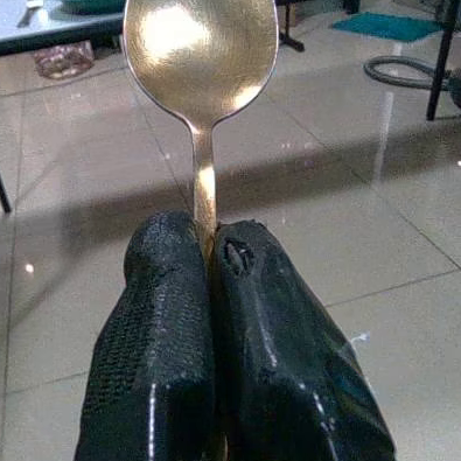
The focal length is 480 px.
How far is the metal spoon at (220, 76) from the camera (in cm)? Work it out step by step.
Physical size ≈ 3.2 cm
Edge pixels: (155, 103), (275, 54)
Size in the image = sqrt((275 - 155)^2 + (103 - 54)^2) = 130 px
Depth = focal length * physical size / size in the image = 480 * 3.2 / 130 = 11.8 cm
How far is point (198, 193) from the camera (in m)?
0.112
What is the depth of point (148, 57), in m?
0.119
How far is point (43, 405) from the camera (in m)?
0.880
